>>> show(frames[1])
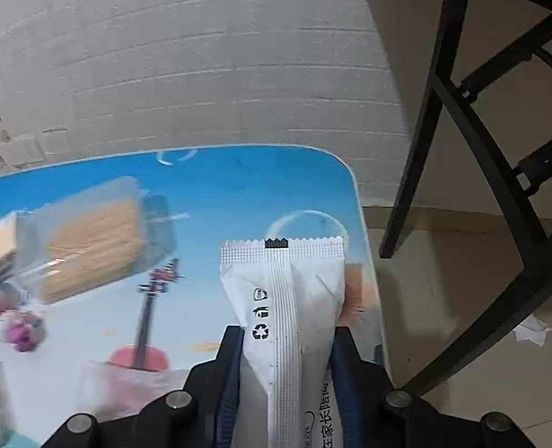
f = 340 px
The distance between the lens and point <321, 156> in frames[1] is 244 mm.
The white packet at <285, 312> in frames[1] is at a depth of 111 mm.
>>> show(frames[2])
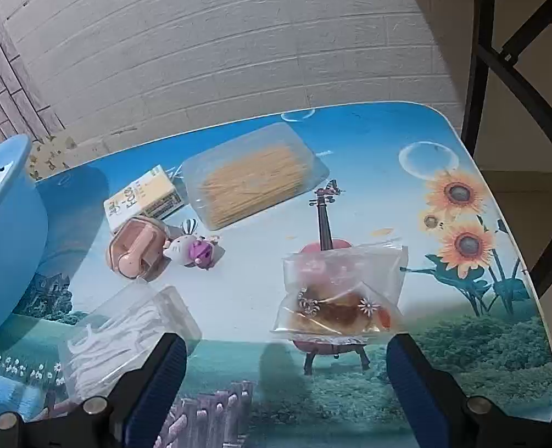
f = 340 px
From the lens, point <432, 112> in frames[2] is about 290 mm away.
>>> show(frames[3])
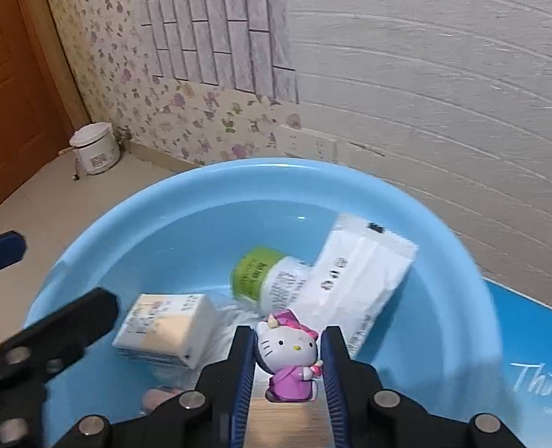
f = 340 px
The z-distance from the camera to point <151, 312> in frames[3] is 212 mm.
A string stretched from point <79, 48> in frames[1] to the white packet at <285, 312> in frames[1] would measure 728 mm.
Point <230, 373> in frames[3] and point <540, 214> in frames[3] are 715 mm apart.
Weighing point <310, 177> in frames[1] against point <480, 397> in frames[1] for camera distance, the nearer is point <310, 177> in frames[1].
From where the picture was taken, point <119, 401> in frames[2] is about 72 mm away.
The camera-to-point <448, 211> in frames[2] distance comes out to 207 mm.
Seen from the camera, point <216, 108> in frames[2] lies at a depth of 783 mm.
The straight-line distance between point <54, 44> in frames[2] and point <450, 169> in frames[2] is 905 mm.
